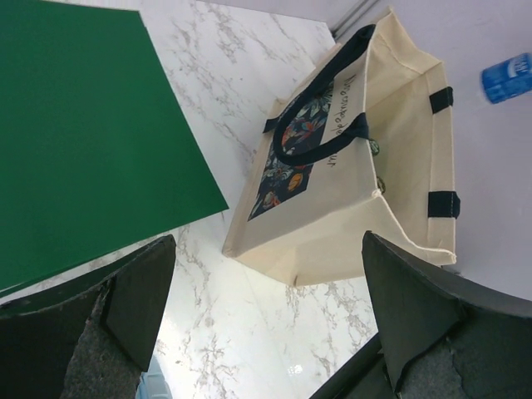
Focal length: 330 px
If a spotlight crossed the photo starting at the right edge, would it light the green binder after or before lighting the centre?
after
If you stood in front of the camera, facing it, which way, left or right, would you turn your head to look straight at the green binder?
right
